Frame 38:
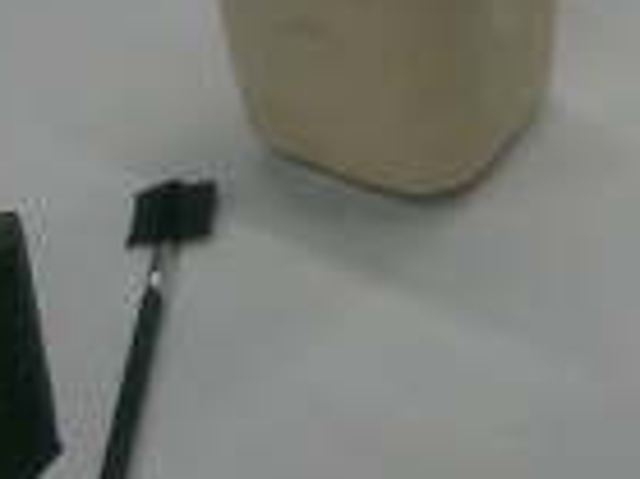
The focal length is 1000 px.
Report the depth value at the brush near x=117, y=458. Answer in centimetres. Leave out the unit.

23.7

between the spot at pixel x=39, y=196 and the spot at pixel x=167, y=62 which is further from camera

spot at pixel x=167, y=62

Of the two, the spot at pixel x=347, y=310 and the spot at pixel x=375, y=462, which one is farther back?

spot at pixel x=347, y=310

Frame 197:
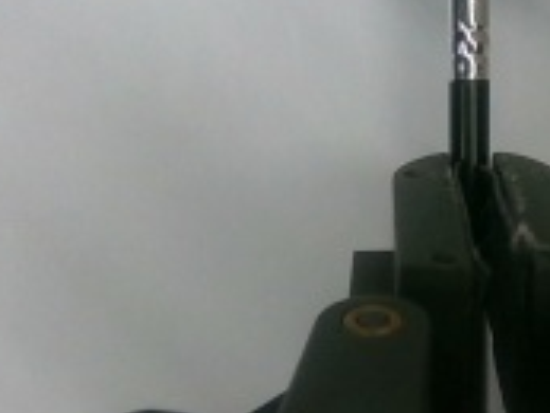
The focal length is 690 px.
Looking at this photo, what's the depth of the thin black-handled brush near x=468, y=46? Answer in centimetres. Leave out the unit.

9.8

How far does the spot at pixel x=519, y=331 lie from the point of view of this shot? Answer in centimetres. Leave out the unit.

7.5

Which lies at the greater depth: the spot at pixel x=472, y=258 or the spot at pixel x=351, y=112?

spot at pixel x=351, y=112

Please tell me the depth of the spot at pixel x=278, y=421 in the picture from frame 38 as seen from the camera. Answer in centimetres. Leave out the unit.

24.2

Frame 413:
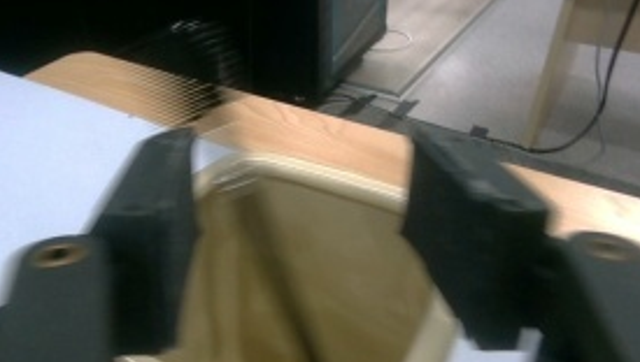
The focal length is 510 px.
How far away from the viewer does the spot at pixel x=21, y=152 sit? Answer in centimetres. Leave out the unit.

34.9

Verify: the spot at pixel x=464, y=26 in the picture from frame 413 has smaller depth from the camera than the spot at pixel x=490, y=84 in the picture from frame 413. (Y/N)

N

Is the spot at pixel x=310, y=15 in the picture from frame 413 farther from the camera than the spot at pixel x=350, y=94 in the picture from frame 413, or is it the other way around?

spot at pixel x=350, y=94 in the picture from frame 413

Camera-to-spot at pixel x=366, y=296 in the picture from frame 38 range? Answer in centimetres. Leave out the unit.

27.0

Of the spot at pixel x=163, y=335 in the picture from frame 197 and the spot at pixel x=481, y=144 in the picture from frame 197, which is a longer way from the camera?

spot at pixel x=163, y=335 in the picture from frame 197

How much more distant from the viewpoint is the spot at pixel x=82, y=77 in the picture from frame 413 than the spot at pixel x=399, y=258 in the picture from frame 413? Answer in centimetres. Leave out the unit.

33.1

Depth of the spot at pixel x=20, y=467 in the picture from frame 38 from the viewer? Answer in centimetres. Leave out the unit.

8.6

